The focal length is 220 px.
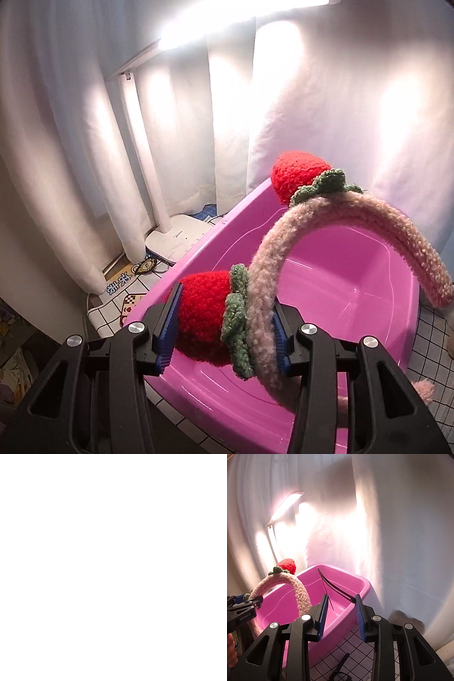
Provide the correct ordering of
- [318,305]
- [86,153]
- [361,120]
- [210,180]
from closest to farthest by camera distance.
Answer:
[361,120]
[86,153]
[318,305]
[210,180]

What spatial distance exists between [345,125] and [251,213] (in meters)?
0.216

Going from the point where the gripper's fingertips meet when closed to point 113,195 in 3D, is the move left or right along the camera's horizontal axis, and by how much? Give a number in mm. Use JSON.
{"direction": "left", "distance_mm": 202}

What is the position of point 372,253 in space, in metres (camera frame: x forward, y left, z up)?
(0.309, -0.253, -0.045)

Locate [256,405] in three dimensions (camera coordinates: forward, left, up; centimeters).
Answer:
(22.6, -4.4, -25.4)

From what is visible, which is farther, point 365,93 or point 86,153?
point 86,153

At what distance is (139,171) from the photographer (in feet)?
1.337

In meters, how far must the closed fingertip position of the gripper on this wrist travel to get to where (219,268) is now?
0.145

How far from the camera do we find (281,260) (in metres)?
0.103

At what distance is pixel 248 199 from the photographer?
294 millimetres

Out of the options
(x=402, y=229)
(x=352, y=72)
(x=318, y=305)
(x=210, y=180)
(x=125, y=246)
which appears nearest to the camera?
(x=402, y=229)

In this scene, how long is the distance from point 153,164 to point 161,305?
37.1cm

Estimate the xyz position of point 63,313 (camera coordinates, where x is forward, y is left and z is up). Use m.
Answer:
(0.394, 0.417, -0.216)

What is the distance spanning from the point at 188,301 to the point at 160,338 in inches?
1.11

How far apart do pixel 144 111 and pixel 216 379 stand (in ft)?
1.541

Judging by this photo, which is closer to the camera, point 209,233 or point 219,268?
point 209,233

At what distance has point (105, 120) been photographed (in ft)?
0.945

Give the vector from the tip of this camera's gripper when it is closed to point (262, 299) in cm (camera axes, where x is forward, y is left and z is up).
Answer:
(-3.7, -1.9, 0.6)

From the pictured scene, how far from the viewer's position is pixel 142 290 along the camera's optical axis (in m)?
0.407

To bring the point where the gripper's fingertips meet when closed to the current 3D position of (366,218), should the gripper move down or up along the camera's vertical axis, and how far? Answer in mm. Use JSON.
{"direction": "up", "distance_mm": 45}

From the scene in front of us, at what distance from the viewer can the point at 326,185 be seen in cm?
12.0

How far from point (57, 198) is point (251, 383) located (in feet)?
1.448

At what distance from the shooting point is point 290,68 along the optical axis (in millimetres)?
216

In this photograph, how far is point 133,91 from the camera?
0.296 m

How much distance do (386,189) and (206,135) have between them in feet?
1.283

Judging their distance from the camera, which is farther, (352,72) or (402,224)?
(352,72)

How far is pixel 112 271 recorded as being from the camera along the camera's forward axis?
45.1 cm
